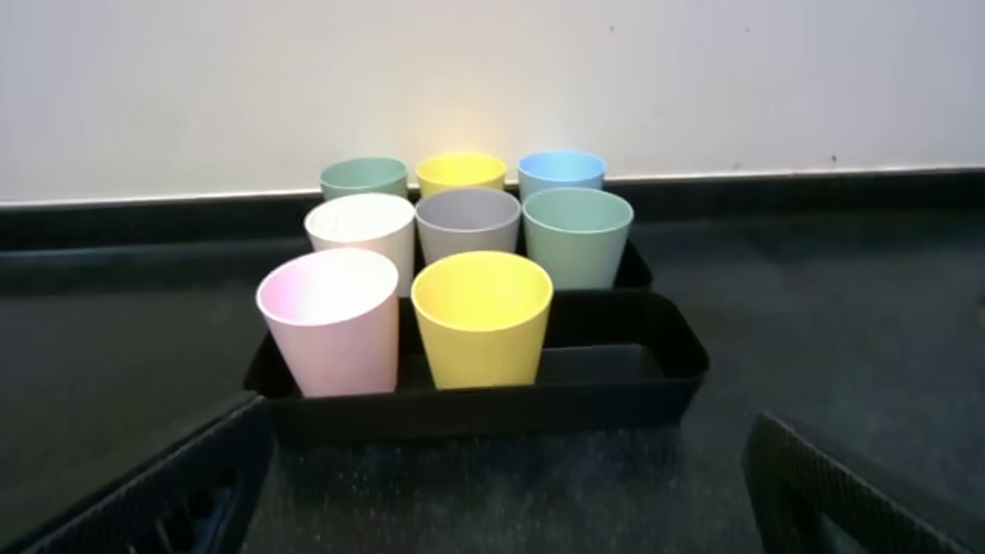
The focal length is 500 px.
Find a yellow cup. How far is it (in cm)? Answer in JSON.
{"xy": [480, 291], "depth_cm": 30.3}
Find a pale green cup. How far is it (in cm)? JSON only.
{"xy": [576, 217], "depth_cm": 37.2}
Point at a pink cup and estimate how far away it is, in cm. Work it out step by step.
Pixel: (327, 294)
Opposite edges: (327, 251), (327, 394)
Apparent span = 394 - 251 = 143 px
Physical span ≈ 8.6 cm
Distance = focal length * physical span / apparent span = 500 * 8.6 / 143 = 30.1 cm
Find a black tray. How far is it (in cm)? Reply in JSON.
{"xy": [624, 360], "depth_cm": 33.6}
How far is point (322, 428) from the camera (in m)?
0.280
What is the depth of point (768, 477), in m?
0.089
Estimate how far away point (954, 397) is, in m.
0.308
